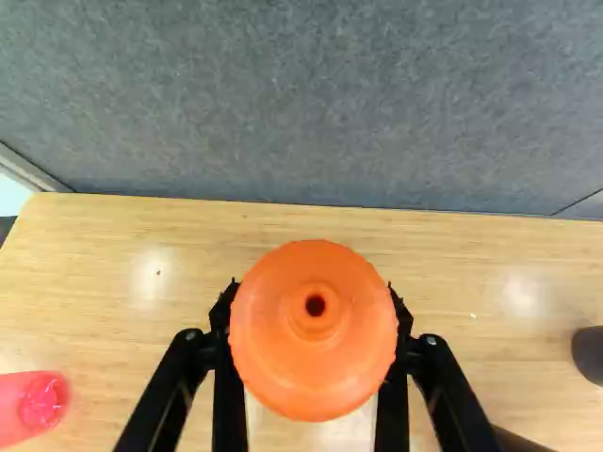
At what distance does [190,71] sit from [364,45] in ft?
0.48

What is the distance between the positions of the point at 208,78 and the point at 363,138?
0.16 m

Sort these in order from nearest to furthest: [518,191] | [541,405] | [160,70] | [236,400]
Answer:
[236,400]
[160,70]
[541,405]
[518,191]

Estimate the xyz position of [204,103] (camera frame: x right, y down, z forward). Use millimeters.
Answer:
(-103, -131, 222)

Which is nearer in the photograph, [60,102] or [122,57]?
[122,57]

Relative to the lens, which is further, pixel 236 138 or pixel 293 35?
pixel 236 138

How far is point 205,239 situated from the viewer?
321 millimetres

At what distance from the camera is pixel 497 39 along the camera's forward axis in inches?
6.28

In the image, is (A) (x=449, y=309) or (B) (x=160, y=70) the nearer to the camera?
(B) (x=160, y=70)

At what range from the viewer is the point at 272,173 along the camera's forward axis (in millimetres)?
316

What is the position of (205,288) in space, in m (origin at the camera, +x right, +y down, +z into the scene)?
(-0.135, 0.071, 0.295)

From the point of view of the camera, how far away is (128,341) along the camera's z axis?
27.0 cm

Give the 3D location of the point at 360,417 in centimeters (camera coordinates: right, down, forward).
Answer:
(5.7, 20.1, 24.3)

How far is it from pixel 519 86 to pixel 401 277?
22.9 centimetres

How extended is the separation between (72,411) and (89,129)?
0.32 m

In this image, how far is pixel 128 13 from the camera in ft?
0.51

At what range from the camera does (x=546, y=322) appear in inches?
11.15

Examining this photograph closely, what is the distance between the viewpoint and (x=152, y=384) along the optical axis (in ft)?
0.31

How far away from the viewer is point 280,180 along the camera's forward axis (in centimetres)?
32.9

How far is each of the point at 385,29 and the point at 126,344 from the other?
1.345ft

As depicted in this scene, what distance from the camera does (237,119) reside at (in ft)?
0.78

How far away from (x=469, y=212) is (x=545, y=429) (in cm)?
30.1

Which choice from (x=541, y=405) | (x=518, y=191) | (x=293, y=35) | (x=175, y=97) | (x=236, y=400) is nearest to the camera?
(x=236, y=400)
